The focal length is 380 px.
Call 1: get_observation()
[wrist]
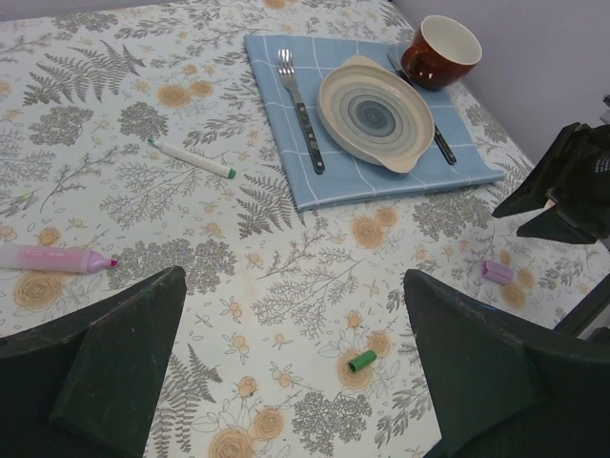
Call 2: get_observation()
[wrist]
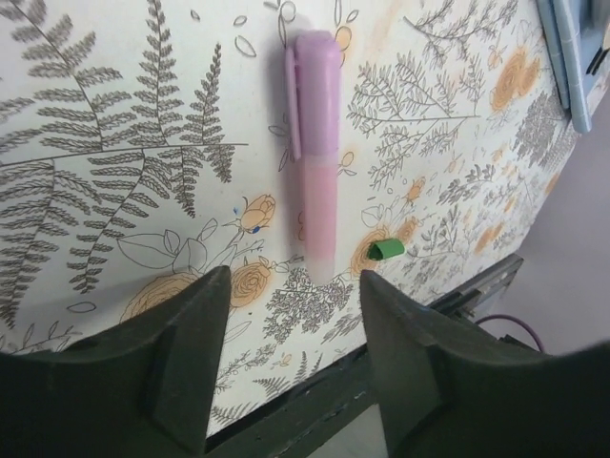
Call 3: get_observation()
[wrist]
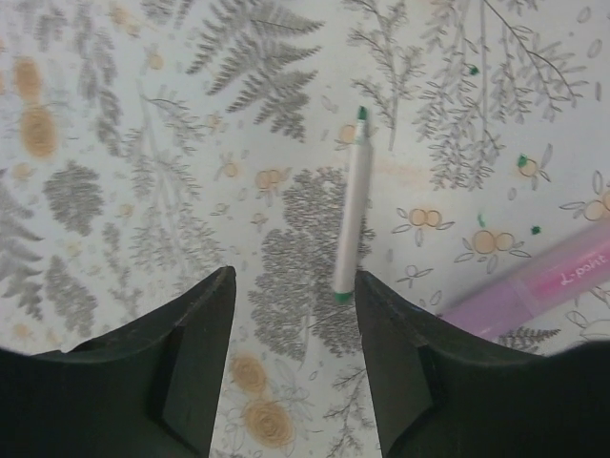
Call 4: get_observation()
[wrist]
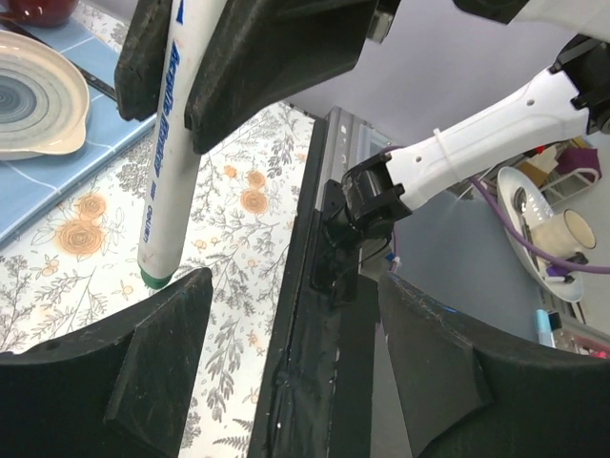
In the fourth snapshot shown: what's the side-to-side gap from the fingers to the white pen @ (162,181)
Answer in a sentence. Measured sideways from the fingers, the position of the white pen @ (162,181) is 1.3 inches left.
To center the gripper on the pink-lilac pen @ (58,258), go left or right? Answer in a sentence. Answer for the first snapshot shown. To line up with the pink-lilac pen @ (58,258), the gripper must shift left.
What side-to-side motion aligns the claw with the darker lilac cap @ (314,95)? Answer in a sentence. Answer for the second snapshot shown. Measured left/right from the fingertips, the darker lilac cap @ (314,95) sits 0.3 inches right.
